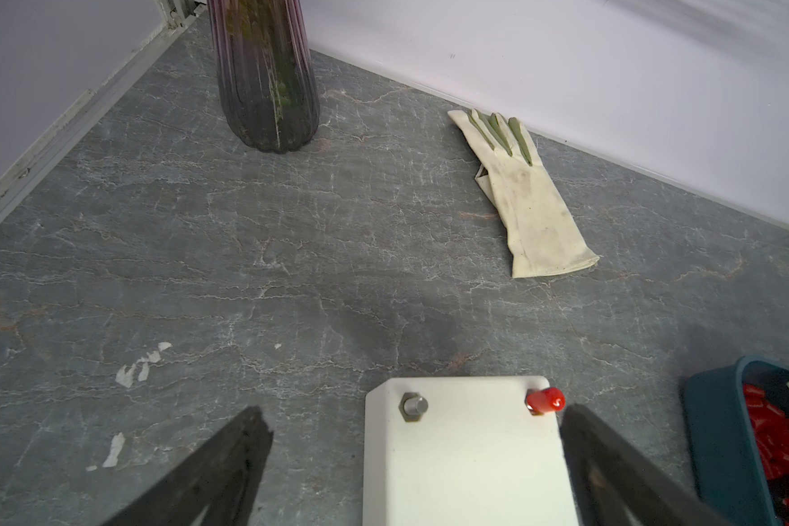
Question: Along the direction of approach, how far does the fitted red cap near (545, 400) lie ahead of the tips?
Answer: approximately 5.9 centimeters

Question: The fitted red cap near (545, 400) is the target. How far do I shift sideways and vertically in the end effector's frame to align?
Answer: right: 8.0 centimeters and down: 6.4 centimeters

